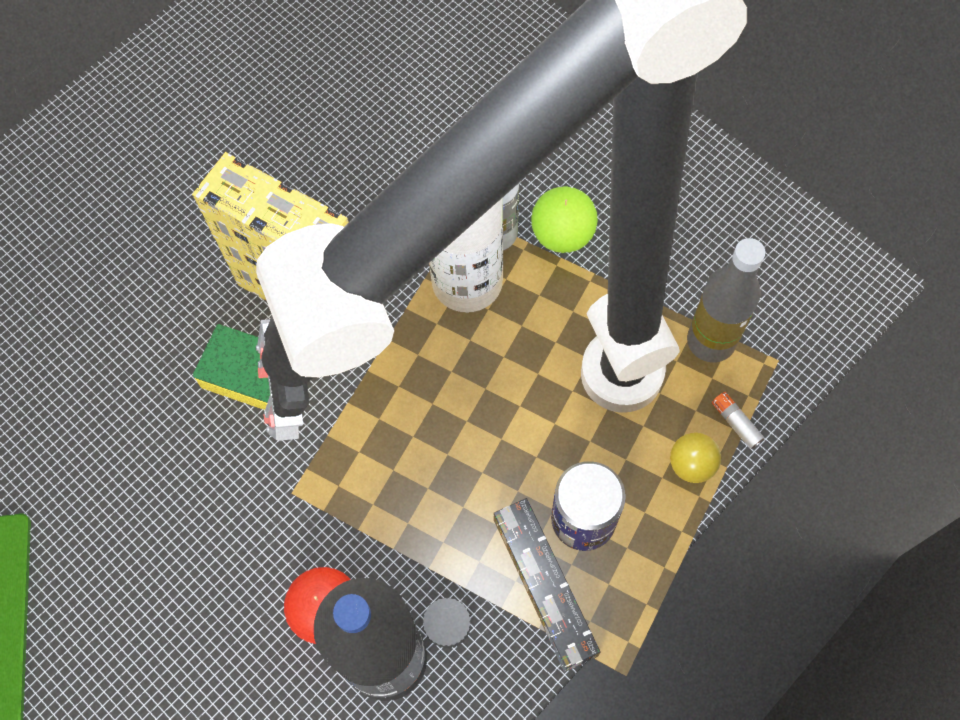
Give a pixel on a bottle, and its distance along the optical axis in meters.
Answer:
[370,638], 0.980 meters

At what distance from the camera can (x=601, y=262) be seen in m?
1.415

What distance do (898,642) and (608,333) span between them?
1.887ft

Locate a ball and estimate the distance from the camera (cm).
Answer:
(695, 457), 126.0 cm

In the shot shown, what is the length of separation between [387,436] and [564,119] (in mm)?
688

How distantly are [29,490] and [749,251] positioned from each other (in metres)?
0.854

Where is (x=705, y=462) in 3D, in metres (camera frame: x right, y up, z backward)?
(0.250, -0.113, -1.261)

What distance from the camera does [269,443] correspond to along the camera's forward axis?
4.384 feet

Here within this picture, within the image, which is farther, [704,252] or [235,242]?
[704,252]

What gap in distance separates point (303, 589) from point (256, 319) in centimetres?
36.2

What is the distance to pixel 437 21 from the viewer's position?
1556 millimetres

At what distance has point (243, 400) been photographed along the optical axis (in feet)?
4.411

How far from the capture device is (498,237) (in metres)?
1.263

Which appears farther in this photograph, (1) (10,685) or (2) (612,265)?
(1) (10,685)

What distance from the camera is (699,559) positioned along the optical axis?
2068mm

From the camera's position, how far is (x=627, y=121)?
0.799m

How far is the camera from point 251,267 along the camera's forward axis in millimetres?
1316

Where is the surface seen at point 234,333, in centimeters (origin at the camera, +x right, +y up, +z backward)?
(-29.0, 3.1, -134.5)
